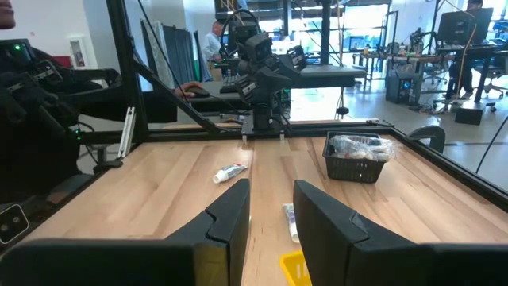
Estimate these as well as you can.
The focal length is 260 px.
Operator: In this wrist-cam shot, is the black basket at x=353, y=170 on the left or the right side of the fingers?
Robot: Right
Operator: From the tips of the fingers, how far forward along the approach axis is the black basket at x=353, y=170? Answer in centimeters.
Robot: About 33.2 cm
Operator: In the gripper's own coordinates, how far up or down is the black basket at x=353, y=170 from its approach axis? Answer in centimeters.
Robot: Down by 15.5 cm
